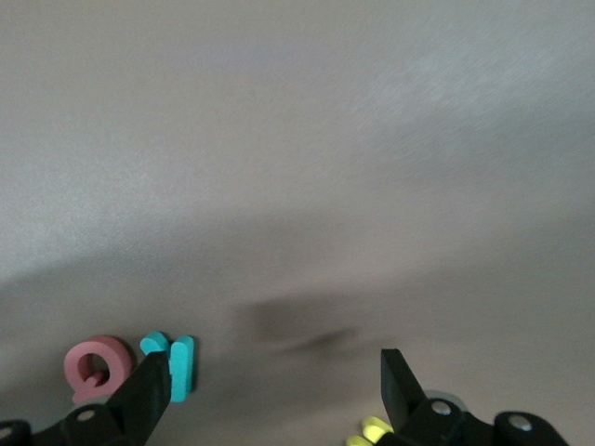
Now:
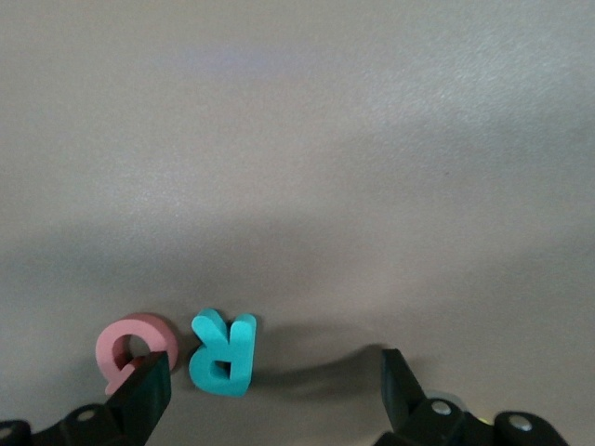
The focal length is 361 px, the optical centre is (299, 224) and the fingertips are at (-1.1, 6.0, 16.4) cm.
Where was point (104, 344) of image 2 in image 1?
[71, 360]
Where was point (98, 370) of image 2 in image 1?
[65, 382]
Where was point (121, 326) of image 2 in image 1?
[84, 346]
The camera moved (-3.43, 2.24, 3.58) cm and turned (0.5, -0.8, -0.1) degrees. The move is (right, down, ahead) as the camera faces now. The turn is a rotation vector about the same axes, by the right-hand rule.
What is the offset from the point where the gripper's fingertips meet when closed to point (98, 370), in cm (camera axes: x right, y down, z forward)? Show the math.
Match in image 1: (65, 382)
Lens distortion: small
With the camera's turn undone = (65, 382) rotated by (-0.5, 0.8, 0.1) degrees = (71, 384)
Disparity in x = 71 - 98 = -27 px
Pixels from centre = 71 - 299 = -228 px
Depth = (focal length * move right - pixels from centre * move ahead) / disparity = (361 * (-3.43) - (-228) * 3.58) / (-27) = (-1238.23 - (-816.24)) / (-27) = -421.99 / (-27) = 15.6 cm
Right of the camera ~ -8.8 cm
Down from the camera ~ 6.4 cm
From the fingertips = (right, down, depth) - fingertips = (-8.8, 6.4, 15.6) - (-1.1, 6.0, 16.4) = (-7.7, 0.4, -0.8) cm
Would the fingertips close on that exact spot? no
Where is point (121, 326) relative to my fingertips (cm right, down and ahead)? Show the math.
Match in image 1: (84, 346)
Lens distortion: small
With the camera's turn undone = (84, 346) rotated by (-0.5, 0.8, 0.1) degrees = (90, 348)
Disparity in x = 90 - 121 = -31 px
Pixels from centre = 90 - 299 = -209 px
Depth = (focal length * move right - pixels from centre * move ahead) / disparity = (361 * (-3.43) - (-209) * 3.58) / (-31) = (-1238.23 - (-748.22)) / (-31) = -490.01 / (-31) = 15.8 cm
Right of the camera = (x - centre x) * depth / focal length = (121 - 299) * 15.8 / 361 = -7.8 cm
Down from the camera = (y - centre y) * depth / focal length = (326 - 224) * 15.8 / 361 = 4.5 cm
From the fingertips = (right, down, depth) - fingertips = (-7.8, 4.5, 15.8) - (-1.1, 6.0, 16.4) = (-6.7, -1.5, -0.6) cm
Would the fingertips close on that exact spot? no
